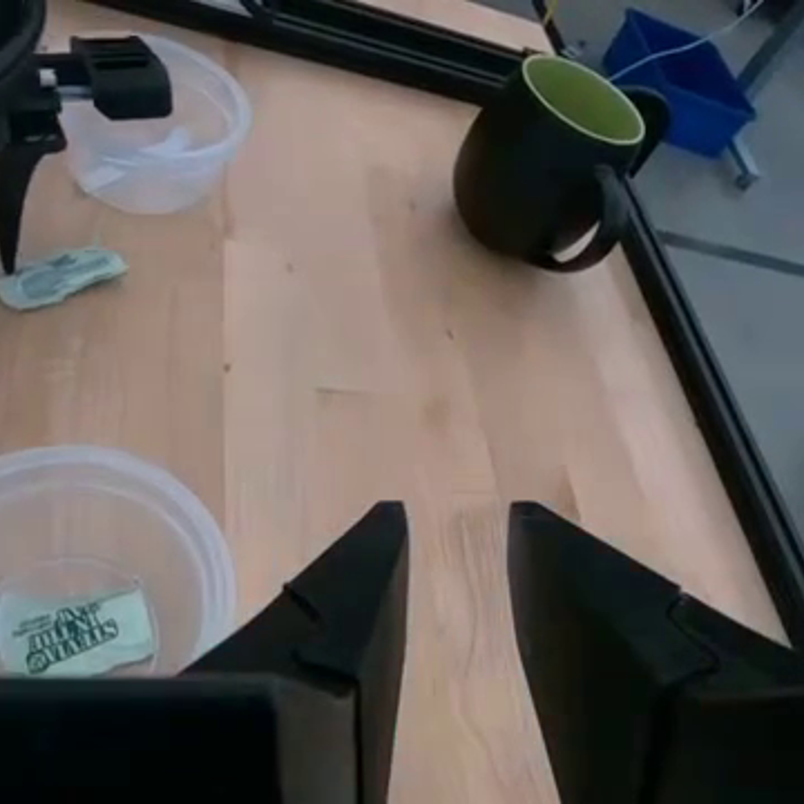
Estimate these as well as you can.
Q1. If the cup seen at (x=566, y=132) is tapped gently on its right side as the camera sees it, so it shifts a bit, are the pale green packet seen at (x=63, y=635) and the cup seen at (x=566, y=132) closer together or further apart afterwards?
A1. closer together

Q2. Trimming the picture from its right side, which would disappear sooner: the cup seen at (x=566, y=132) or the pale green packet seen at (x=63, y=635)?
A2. the cup

